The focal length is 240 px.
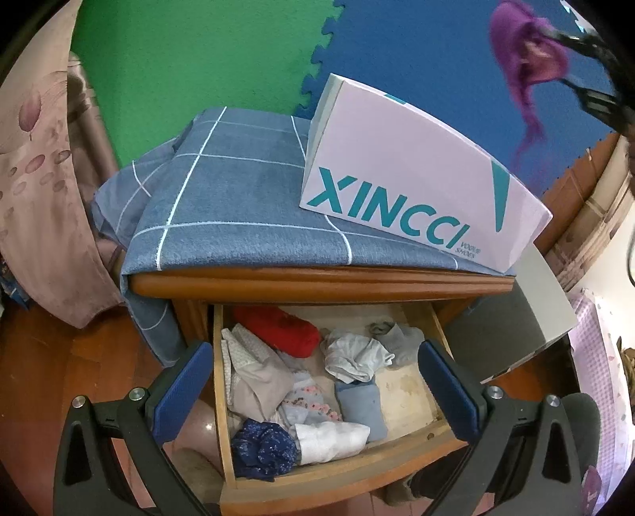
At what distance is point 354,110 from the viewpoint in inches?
5.61

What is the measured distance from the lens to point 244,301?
166mm

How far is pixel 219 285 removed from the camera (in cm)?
15.2

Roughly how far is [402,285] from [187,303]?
199 millimetres

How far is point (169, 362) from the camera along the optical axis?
0.288m

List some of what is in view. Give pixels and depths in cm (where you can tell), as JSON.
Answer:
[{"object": "floral curtain", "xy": [36, 199]}, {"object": "open wooden drawer", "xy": [445, 437], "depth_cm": 22.6}, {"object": "grey-white box", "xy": [516, 318], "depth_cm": 34.4}, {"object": "pink shoe box", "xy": [409, 179], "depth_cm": 18.0}, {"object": "blue checked cloth", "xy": [238, 206], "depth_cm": 17.9}]

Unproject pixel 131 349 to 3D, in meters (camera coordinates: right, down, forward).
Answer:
(-0.465, 0.201, 0.462)

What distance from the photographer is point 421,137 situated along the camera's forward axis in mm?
151

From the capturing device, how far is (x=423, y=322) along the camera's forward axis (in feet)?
1.352

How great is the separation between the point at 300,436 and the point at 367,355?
0.492 feet

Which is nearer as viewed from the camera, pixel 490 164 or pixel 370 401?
pixel 490 164

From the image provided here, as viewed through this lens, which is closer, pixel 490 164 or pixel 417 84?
pixel 490 164

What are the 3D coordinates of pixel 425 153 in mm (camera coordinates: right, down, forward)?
(84, -90, 161)

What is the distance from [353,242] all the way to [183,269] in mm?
118

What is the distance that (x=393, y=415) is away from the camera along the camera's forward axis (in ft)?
1.070

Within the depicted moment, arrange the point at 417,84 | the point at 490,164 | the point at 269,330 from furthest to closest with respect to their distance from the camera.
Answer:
the point at 417,84 → the point at 269,330 → the point at 490,164

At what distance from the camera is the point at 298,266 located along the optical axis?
0.165 metres

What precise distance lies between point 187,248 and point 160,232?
27 millimetres
